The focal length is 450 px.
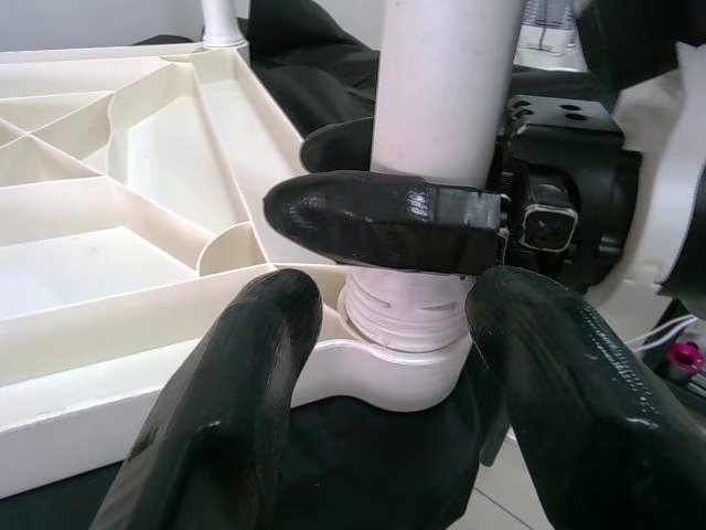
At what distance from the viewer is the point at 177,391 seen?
6.1 cm

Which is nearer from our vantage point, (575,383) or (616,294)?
(575,383)

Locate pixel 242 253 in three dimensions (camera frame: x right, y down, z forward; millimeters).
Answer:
(-49, -5, 190)

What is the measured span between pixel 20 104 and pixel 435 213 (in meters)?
0.342

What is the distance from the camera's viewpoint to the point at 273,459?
0.069 meters

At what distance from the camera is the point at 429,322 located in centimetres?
14.4

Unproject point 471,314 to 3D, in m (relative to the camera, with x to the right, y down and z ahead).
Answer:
(0.026, 0.011, 0.105)

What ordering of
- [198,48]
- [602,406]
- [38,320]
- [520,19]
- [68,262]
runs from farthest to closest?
[198,48] > [68,262] > [38,320] > [520,19] > [602,406]

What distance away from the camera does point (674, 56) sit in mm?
96

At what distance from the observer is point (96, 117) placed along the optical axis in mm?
308

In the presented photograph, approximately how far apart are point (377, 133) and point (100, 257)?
0.524 ft

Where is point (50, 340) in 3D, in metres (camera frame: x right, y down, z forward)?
(-0.100, 0.024, 0.145)

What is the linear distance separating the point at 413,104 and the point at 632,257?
69 mm

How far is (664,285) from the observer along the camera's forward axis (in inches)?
4.53

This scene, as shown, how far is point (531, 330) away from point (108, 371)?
13.8 centimetres

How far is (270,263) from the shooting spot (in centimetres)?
16.9

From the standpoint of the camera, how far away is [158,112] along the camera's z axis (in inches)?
14.33

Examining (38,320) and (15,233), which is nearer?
(38,320)

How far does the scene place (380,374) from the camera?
0.501 feet

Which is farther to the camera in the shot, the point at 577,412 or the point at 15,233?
the point at 15,233

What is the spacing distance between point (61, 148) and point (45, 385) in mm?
189

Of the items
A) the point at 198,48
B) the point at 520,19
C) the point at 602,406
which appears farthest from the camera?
the point at 198,48

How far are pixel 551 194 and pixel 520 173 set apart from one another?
1.2 cm
